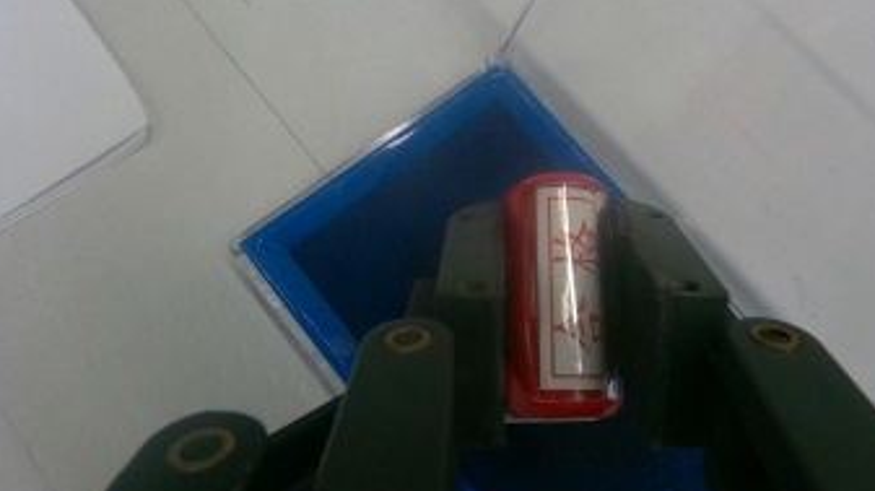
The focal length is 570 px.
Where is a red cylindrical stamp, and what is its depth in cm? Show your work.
Location: (562, 388)
Edges: (559, 172), (563, 416)
Span in pixels = √((563 − 559)² + (416 − 172)²) = 244 px
Real span ≈ 3.9 cm
Distance from the camera = focal length × real span ÷ span in pixels = 570 × 3.9 ÷ 244 = 9.1 cm
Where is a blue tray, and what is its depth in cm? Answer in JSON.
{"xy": [338, 253], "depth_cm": 13.4}
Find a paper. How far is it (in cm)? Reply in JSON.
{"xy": [50, 110], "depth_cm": 15.0}
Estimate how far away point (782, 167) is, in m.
0.175
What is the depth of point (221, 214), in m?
0.149
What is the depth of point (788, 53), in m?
0.188
